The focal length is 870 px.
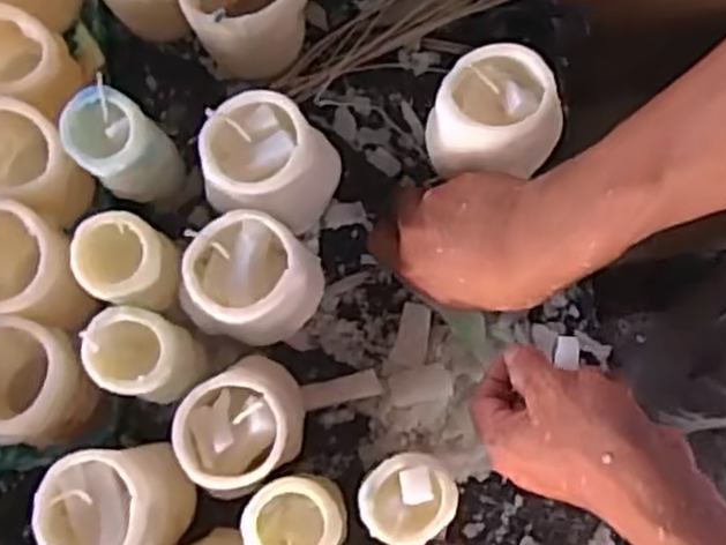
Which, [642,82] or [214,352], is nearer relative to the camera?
[214,352]

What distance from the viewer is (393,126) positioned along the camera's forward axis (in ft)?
2.01

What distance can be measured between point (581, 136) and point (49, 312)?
615mm

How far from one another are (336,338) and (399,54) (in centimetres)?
20.5

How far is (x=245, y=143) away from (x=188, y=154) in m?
0.12

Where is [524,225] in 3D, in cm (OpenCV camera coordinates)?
(8.7, -2.5, 46.8)

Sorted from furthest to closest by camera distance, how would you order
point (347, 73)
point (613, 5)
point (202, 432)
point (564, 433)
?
1. point (613, 5)
2. point (347, 73)
3. point (202, 432)
4. point (564, 433)

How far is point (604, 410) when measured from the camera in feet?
1.39

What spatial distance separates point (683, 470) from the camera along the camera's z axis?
0.41 m

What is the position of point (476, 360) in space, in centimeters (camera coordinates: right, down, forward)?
(7.4, 5.8, 56.8)

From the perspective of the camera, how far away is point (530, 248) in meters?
0.47

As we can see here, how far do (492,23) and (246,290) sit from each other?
0.28 metres

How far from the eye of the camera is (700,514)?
15.43 inches

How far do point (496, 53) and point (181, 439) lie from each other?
11.27 inches

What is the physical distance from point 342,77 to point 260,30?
8.3 centimetres

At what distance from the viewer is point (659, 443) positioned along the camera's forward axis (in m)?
0.42

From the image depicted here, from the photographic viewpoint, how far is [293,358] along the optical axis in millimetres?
581

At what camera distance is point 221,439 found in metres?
0.48

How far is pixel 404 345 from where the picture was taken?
0.58 meters

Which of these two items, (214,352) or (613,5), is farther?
(613,5)

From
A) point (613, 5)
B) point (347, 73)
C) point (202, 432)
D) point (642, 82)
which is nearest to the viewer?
point (202, 432)

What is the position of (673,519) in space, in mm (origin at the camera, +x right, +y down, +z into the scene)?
(139, 110, 389)
